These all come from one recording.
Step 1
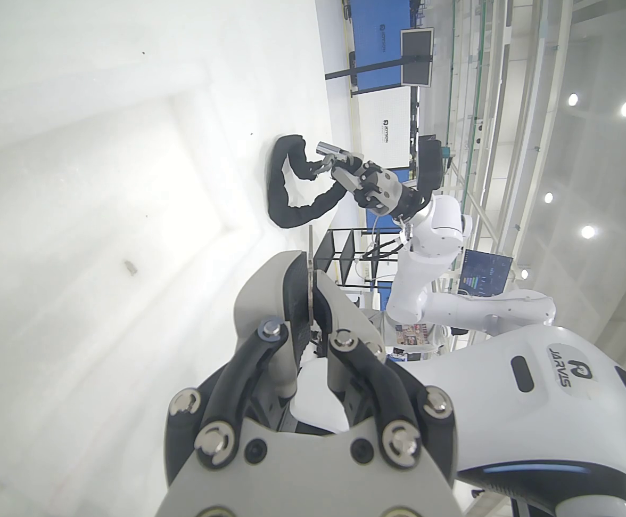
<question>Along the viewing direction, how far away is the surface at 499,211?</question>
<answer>425.2 centimeters.</answer>
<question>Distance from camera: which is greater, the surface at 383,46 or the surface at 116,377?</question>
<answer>The surface at 383,46.</answer>
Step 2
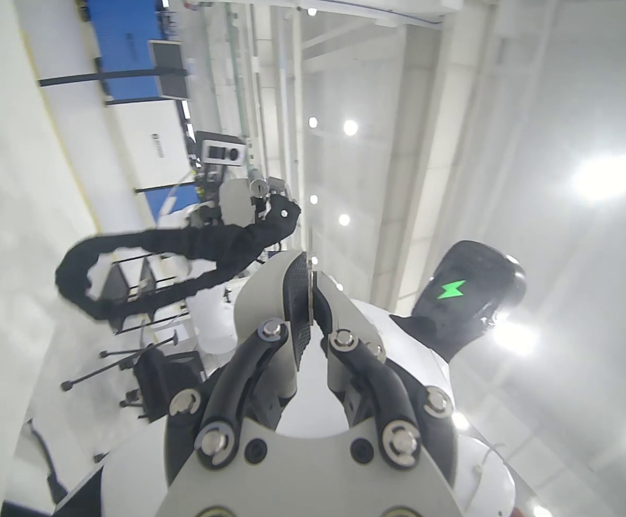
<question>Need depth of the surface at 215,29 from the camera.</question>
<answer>369.9 centimeters.</answer>
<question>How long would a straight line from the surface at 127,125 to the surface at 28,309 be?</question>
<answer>274.4 centimeters.</answer>
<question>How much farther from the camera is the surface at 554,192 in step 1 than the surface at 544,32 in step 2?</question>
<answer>123.9 centimeters.</answer>
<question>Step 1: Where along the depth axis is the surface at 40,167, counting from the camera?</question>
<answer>12.7 centimeters.</answer>
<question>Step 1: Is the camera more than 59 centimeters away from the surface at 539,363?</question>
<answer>Nope.</answer>
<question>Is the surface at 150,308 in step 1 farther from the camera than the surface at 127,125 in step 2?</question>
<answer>Nope.</answer>
